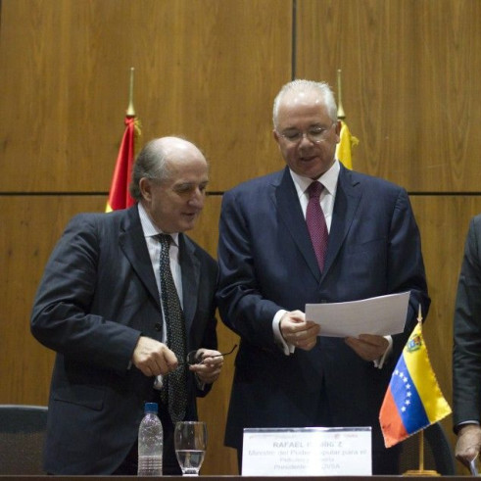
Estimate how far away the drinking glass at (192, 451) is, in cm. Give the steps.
Edges: (190, 421), (190, 476)
True size: about 13.6 cm
Size in pixels = 476 - 421 = 55 px
Focal length: about 1770 px
Distance = focal length * true size / size in pixels = 1770 * 13.6 / 55 = 437.7 cm
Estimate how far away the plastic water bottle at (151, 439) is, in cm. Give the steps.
Edges: (151, 402), (150, 476)
True size: about 19.5 cm
Size in pixels = sqrt((151 - 150)^2 + (476 - 402)^2) = 74 px
Distance = focal length * true size / size in pixels = 1770 * 19.5 / 74 = 466.4 cm
